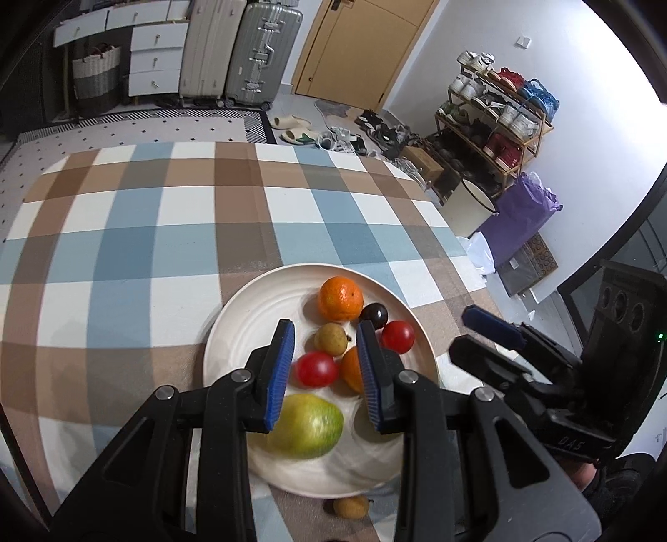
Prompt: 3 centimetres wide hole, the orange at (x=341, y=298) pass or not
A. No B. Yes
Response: A

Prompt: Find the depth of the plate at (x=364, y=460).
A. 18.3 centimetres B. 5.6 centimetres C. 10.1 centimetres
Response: A

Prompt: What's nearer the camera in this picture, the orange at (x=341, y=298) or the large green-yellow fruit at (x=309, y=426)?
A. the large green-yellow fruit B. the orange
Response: A

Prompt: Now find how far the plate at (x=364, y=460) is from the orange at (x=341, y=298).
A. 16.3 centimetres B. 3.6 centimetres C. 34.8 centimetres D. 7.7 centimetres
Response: A

